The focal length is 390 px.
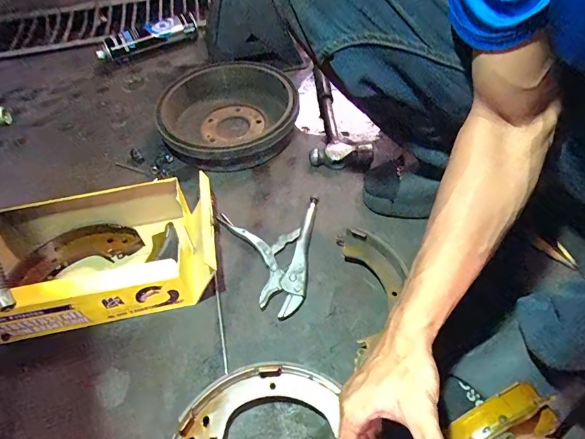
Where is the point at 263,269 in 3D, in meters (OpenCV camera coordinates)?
(-0.047, 0.080, 0.621)

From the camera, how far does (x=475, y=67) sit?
353 millimetres

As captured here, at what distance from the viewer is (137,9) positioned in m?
1.47

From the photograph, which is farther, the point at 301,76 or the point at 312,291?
the point at 301,76

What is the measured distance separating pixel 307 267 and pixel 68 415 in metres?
0.38

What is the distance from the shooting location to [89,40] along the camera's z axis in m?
1.22

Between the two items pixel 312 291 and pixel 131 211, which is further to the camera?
pixel 131 211

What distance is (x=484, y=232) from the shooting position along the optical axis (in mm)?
371

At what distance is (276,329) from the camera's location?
565mm

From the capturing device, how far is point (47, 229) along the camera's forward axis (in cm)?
67.5

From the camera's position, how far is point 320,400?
487mm

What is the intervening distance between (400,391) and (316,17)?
367mm

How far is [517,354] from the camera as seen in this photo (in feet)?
1.45

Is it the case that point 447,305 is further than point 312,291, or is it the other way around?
point 312,291

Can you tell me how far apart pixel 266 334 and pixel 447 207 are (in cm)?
31.7

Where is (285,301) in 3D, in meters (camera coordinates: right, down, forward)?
(-0.010, 0.124, 0.583)

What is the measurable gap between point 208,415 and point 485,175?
0.42 meters

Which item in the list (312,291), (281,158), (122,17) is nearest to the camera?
(312,291)

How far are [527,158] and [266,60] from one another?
758mm

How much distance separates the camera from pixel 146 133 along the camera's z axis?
3.462ft

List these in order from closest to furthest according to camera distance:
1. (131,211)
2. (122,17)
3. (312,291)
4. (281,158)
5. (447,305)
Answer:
(447,305) → (312,291) → (131,211) → (281,158) → (122,17)

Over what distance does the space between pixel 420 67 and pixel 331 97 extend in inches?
18.50

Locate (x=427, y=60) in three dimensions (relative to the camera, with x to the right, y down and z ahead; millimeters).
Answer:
(142, -166, 405)
